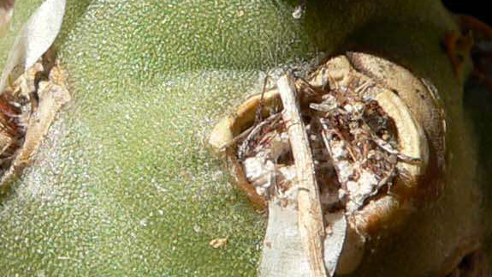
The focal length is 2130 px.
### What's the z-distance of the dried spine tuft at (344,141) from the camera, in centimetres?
I'd say 10.9 cm.

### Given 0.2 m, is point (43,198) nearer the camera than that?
yes

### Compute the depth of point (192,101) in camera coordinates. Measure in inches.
About 4.3 in.

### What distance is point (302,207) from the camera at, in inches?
Looks like 4.2 in.

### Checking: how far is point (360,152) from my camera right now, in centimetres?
It's about 10.9 cm away.

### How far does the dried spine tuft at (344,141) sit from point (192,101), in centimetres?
I get 0.8 cm.

